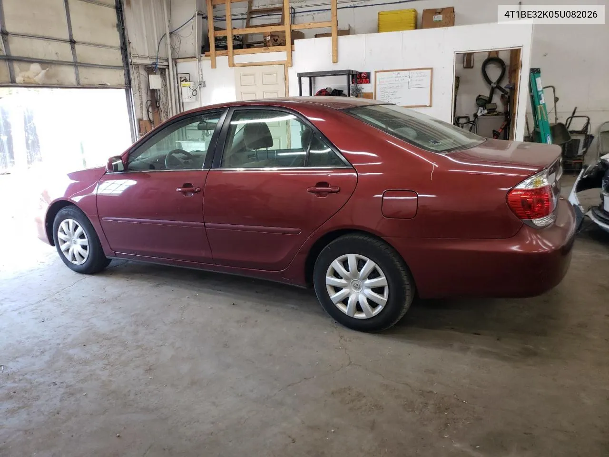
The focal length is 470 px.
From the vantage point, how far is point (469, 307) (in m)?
3.07

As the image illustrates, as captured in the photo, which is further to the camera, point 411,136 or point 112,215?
point 112,215

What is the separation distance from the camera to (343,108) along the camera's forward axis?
2855 mm

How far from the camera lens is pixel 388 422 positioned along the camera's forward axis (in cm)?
203

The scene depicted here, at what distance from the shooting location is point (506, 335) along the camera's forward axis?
271 cm

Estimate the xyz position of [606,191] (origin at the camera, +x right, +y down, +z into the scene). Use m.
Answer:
(2.71, -0.33, 4.18)

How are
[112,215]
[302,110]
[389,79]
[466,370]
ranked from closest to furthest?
[466,370] < [302,110] < [112,215] < [389,79]

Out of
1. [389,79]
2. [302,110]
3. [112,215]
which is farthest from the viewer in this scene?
[389,79]

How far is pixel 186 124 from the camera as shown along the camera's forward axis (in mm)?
3352

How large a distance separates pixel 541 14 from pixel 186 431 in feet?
31.7

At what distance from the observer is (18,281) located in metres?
3.97

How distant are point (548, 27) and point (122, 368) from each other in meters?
9.51

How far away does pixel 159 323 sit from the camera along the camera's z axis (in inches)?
121

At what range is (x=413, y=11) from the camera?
7.92 m

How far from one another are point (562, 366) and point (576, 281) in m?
1.31

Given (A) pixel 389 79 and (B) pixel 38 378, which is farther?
(A) pixel 389 79

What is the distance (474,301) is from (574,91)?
769 cm

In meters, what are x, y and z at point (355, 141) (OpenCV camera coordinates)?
(0.29, -0.49, 2.62)

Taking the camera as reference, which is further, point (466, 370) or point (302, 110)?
point (302, 110)

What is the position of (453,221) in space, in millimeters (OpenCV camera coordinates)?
(757, -37, 2371)

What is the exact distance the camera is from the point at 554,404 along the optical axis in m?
2.09

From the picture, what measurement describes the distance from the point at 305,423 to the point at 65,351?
5.26 ft

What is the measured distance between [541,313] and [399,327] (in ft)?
3.01
